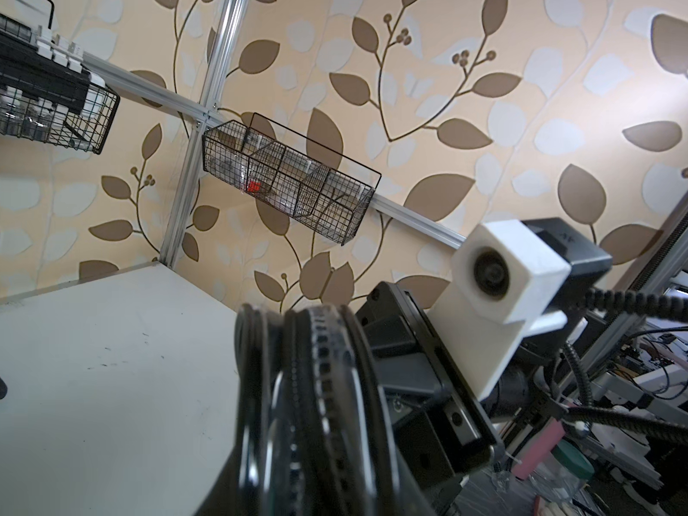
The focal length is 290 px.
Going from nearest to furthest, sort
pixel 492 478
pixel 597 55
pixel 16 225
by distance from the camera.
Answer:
pixel 16 225 < pixel 597 55 < pixel 492 478

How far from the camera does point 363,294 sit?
740 mm

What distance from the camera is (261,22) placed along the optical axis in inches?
26.82

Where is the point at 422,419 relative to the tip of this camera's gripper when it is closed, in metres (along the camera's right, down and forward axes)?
(0.053, 0.035, 0.072)

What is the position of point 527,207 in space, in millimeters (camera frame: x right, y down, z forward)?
(371, -97, 633)

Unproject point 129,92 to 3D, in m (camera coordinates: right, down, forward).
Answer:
(-0.435, -0.313, 0.537)

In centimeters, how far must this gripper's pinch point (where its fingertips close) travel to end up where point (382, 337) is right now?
8.1

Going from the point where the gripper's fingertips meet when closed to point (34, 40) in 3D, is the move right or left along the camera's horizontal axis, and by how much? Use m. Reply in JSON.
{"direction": "left", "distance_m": 0.322}

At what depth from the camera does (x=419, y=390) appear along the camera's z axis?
0.15 meters

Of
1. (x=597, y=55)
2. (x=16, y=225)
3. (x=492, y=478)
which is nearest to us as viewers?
(x=16, y=225)

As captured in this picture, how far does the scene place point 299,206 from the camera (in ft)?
2.05

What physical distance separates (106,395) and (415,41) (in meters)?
0.84

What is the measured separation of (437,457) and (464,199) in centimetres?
57.9

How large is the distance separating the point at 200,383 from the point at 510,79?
812mm

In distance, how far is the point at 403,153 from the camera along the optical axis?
662mm

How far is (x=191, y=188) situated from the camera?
781mm

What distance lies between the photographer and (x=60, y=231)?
520 mm

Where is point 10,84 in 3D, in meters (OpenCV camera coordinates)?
(-0.353, -0.172, 0.268)

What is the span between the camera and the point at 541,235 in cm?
14.5

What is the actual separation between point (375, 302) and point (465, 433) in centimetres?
8.5

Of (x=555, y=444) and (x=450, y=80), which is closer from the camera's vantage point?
(x=450, y=80)

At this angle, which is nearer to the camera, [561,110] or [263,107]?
[561,110]

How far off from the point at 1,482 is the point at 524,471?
91.3 centimetres

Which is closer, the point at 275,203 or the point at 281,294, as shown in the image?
the point at 275,203

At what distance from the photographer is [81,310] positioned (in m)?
0.51

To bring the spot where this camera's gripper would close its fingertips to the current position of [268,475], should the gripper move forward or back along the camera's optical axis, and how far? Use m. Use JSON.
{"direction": "back", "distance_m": 0.036}

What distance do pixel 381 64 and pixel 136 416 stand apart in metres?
0.77
